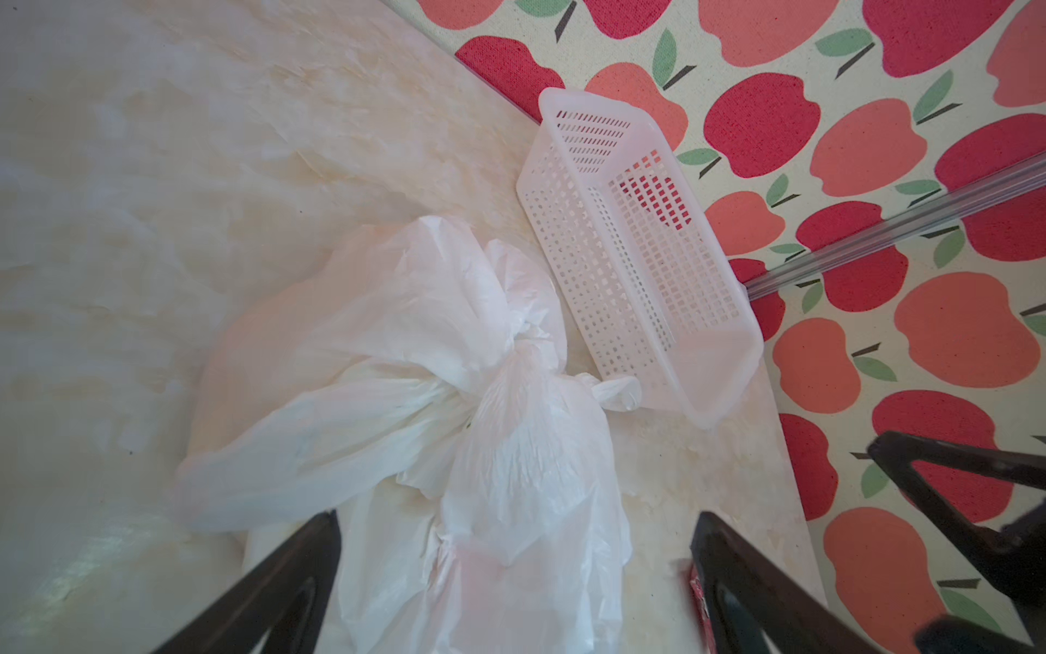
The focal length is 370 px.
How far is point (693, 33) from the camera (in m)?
0.477
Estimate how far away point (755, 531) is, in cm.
52.5
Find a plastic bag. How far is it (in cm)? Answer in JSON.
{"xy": [390, 400], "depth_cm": 16.1}
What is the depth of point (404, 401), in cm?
16.5
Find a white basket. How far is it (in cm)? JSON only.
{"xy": [651, 289], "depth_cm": 55.8}
